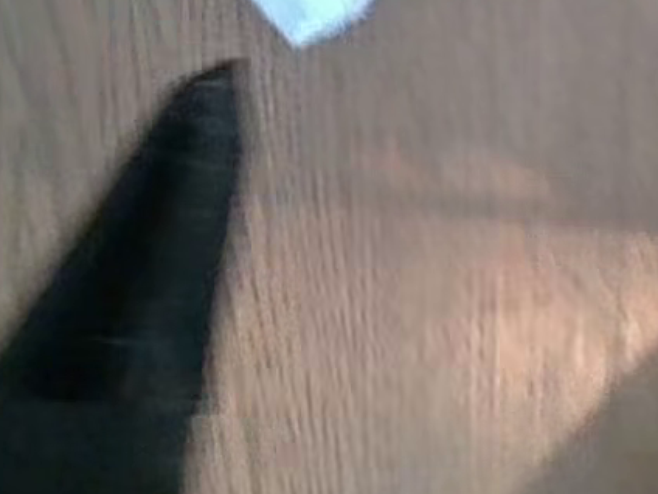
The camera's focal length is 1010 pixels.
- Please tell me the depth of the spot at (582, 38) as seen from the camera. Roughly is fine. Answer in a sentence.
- From the lens, the spot at (582, 38) is about 42 centimetres away.
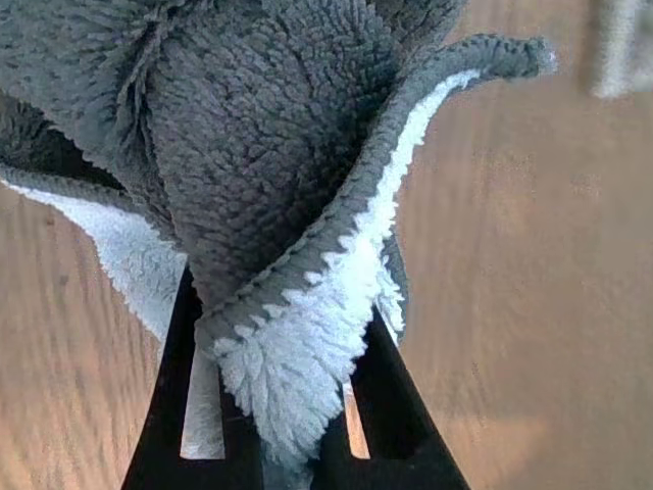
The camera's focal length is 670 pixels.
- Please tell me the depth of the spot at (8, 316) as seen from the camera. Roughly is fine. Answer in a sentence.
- From the lens, the spot at (8, 316) is about 25 centimetres away.
